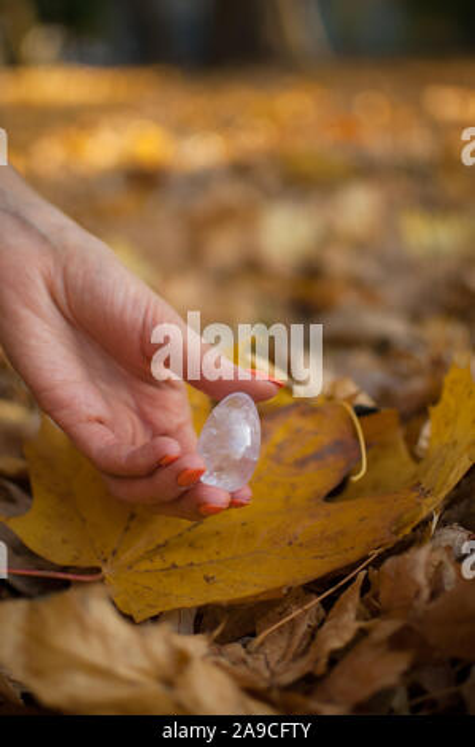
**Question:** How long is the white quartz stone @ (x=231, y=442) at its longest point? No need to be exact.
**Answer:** Approximately 4 cm.

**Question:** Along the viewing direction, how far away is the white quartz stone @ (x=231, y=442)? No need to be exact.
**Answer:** Approximately 51 cm.

